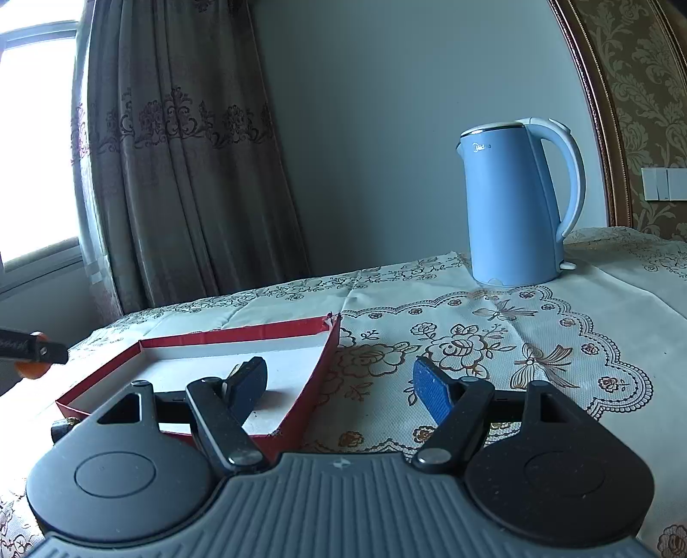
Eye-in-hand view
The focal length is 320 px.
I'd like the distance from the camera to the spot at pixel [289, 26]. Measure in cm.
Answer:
around 109.5cm
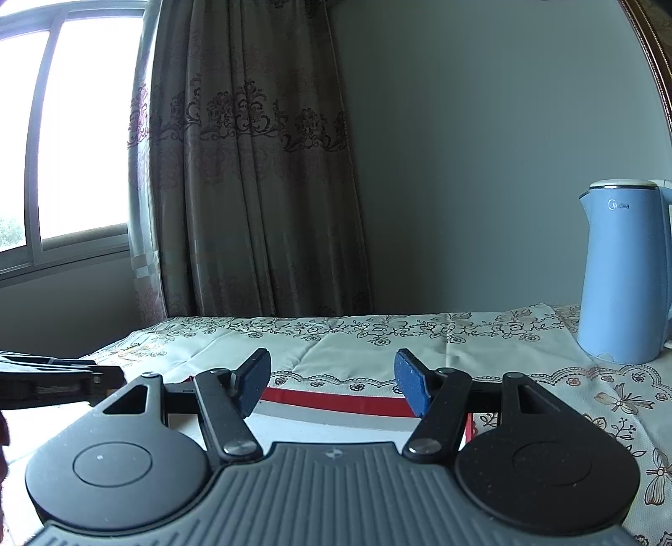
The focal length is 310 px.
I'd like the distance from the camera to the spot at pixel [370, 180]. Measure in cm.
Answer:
around 125.6cm
